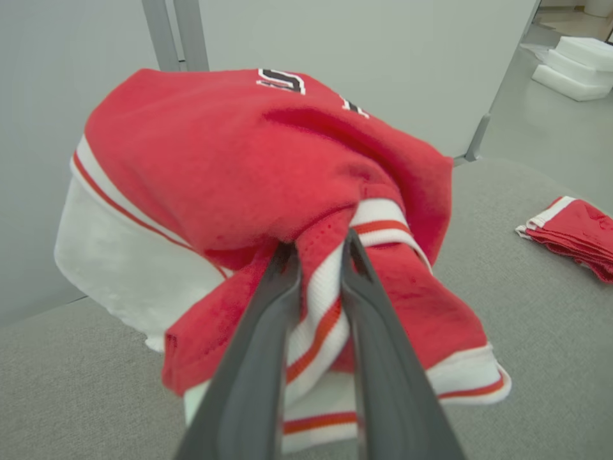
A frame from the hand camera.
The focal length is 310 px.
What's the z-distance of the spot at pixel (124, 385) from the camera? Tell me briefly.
Approximately 307 mm.
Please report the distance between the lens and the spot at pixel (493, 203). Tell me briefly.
About 526 mm from the camera.
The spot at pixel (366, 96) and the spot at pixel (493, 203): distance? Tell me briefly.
~396 mm
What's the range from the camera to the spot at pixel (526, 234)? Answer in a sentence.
Its depth is about 464 mm.
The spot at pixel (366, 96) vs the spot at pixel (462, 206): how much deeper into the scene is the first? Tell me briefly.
By about 228 mm.
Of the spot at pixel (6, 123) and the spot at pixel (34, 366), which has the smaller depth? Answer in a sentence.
It looks like the spot at pixel (34, 366) is nearer.
